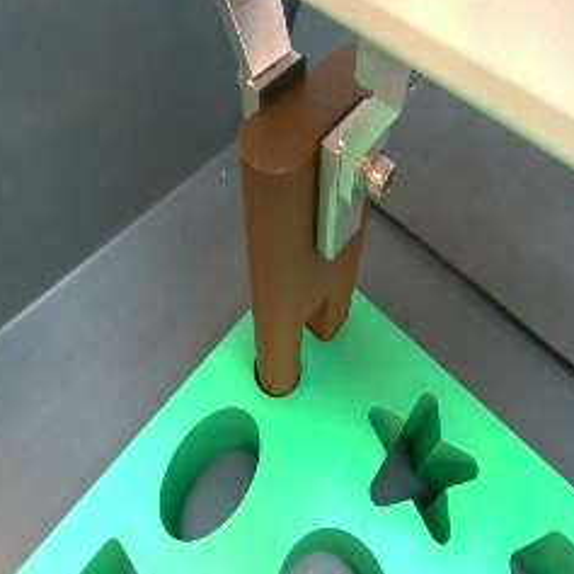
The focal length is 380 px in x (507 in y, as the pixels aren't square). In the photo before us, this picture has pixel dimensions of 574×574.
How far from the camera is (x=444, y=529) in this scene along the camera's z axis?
0.605ft

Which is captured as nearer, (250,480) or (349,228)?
(349,228)

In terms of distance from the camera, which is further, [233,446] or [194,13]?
[194,13]

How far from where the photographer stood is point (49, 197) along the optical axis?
27.5cm

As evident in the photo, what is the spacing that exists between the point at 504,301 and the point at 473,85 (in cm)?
25.5

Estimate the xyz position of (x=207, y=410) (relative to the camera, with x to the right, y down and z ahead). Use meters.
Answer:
(-0.042, 0.049, 0.201)

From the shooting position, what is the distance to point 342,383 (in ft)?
0.689

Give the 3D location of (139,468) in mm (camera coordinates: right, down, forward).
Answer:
(-73, 68, 186)

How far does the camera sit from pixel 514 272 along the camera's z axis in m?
0.280

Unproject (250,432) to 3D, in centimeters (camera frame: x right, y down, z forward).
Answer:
(-2.1, 6.3, 21.8)

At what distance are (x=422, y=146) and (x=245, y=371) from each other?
20.7 cm

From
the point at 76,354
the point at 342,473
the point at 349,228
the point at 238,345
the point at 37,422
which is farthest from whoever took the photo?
the point at 76,354

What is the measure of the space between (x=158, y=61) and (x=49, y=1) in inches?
3.08

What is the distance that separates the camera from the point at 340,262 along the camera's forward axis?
0.169 meters

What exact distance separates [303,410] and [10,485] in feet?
0.605

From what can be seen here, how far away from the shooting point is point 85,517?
0.578 ft

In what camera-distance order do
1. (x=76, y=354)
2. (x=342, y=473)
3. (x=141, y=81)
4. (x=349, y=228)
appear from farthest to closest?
(x=141, y=81)
(x=76, y=354)
(x=342, y=473)
(x=349, y=228)

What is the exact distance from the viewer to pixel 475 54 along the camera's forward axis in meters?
0.066

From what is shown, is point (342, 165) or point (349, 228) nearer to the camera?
point (342, 165)

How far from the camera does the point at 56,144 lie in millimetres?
268

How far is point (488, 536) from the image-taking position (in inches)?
6.96

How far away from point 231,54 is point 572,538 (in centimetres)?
35.2

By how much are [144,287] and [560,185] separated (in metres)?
0.311
